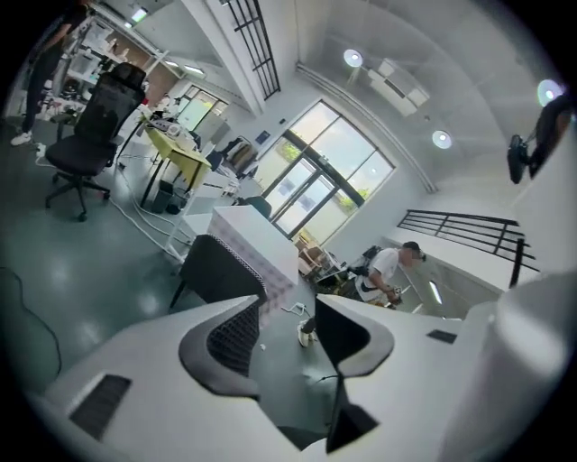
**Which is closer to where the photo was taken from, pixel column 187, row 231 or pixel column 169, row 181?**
Pixel column 187, row 231.

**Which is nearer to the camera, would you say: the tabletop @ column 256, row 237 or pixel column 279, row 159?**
The tabletop @ column 256, row 237.

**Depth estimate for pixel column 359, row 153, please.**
380 centimetres.

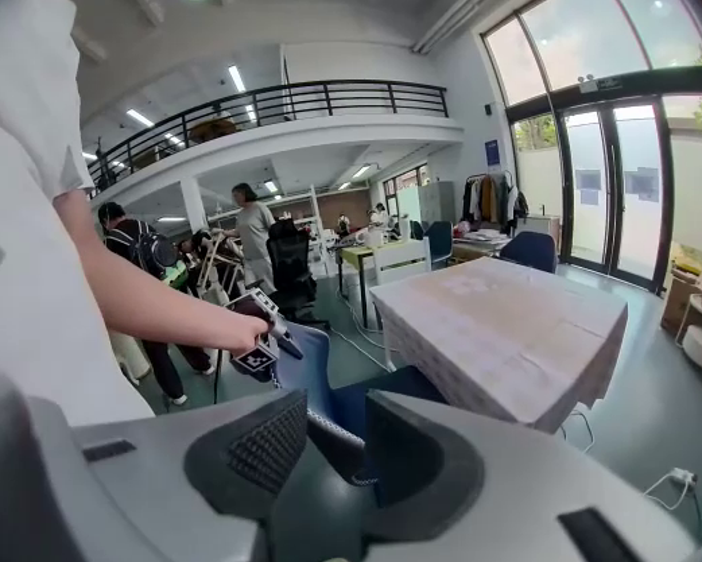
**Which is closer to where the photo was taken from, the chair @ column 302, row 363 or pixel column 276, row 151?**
The chair @ column 302, row 363.

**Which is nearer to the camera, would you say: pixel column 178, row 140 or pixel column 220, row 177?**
Pixel column 178, row 140.

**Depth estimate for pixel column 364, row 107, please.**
321 centimetres.

